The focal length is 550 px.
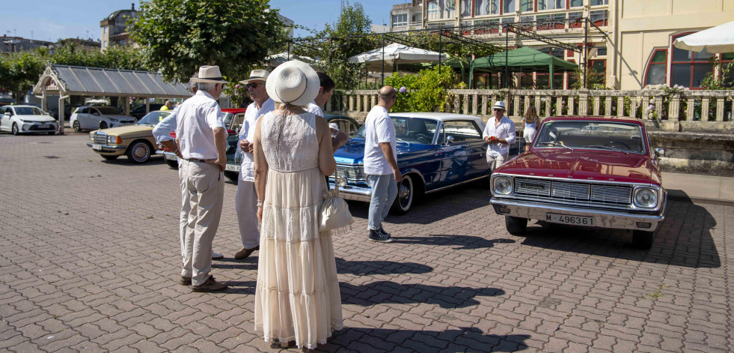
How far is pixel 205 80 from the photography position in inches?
193

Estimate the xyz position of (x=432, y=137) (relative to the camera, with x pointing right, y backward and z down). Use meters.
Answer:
(1.10, -9.23, -0.66)

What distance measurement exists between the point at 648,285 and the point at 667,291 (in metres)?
0.19

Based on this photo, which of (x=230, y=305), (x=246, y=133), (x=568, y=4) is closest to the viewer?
(x=230, y=305)

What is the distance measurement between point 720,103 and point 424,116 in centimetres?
781

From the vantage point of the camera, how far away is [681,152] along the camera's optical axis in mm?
12820

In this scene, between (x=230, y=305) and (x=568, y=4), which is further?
(x=568, y=4)

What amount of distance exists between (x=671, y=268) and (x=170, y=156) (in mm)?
11157

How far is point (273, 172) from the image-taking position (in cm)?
362

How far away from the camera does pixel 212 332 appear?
13.0 feet

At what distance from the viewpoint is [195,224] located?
470cm

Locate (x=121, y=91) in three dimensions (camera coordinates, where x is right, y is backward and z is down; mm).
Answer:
(-12804, -28562, -4450)

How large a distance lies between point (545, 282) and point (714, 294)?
1481mm

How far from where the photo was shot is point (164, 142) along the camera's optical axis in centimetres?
499

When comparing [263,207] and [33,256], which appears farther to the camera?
[33,256]

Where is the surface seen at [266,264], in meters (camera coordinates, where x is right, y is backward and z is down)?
(-0.66, -3.59, 0.58)

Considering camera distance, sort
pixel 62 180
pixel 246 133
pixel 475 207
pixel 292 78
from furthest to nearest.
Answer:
pixel 62 180, pixel 475 207, pixel 246 133, pixel 292 78

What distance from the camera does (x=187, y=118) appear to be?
15.6 feet

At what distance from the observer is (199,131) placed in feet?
15.4

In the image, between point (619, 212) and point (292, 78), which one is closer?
point (292, 78)

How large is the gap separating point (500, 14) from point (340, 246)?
38480mm

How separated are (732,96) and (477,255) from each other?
996cm

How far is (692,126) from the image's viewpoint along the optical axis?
509 inches
